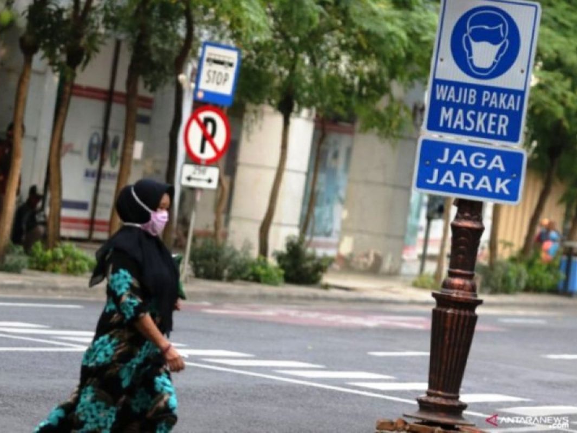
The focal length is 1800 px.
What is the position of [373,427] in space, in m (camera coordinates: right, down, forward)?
(0.65, 1.62, 13.76)

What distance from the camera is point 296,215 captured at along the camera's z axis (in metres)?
37.9

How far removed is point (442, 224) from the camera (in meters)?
45.7

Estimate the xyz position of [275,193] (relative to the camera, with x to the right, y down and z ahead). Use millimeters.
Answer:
(-226, -401, 31360)

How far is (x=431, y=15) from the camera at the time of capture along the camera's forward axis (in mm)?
29919

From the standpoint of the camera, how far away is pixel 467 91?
446 inches

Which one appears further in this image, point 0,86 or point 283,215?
point 283,215

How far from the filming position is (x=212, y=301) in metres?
26.9

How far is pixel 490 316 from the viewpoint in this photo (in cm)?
3228

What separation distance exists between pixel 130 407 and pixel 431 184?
10.6ft

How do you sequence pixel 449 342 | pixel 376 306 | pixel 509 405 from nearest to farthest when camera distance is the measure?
pixel 449 342 → pixel 509 405 → pixel 376 306

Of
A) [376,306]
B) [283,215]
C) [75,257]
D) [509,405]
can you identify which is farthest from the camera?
[283,215]

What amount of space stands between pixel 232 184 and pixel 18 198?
911 cm

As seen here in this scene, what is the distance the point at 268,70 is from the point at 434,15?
3018mm

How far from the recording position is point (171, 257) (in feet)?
30.0

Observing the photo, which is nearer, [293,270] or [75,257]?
[75,257]

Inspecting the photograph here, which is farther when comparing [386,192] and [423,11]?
[386,192]

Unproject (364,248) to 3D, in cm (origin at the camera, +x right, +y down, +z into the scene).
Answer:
(175, 74, 4134)

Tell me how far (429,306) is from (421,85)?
22.3 ft

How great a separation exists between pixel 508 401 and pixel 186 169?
10383mm

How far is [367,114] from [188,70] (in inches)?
140

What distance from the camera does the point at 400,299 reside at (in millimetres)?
33060

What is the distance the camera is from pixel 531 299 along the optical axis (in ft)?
125
